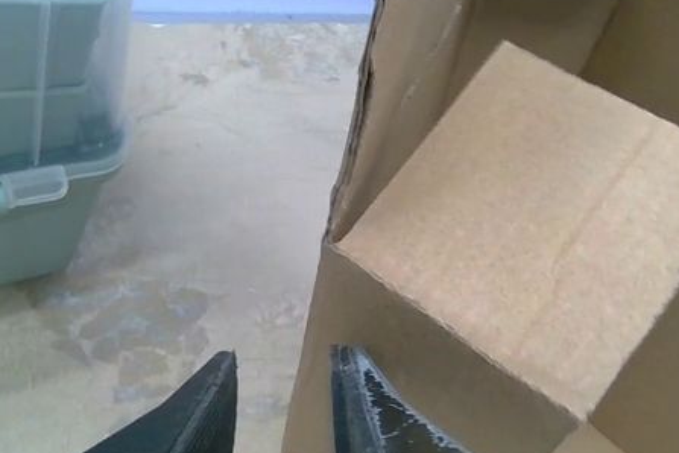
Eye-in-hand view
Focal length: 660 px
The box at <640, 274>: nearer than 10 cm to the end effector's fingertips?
Yes.
